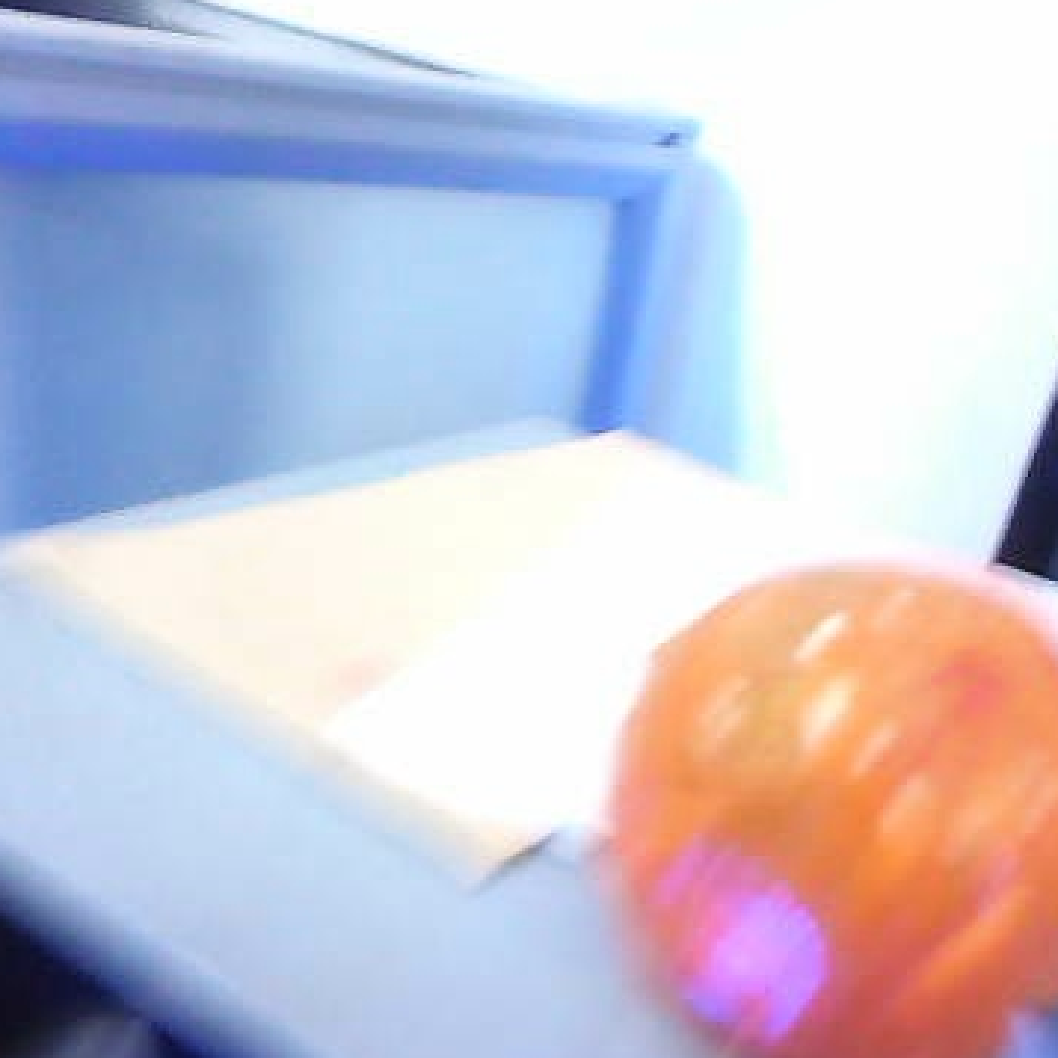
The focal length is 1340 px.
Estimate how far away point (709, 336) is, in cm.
84.3
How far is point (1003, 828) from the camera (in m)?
0.180
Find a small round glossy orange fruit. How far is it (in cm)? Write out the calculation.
Pixel: (866, 840)
Edge pixels: (716, 607), (1010, 1027)
Size in the image = sqrt((1010 - 716)**2 + (1027 - 607)**2) = 513 px
Real size ~ 7.4 cm
Distance from the camera = focal length * real size / size in the image = 1340 * 7.4 / 513 = 19.3 cm
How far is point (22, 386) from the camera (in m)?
0.487
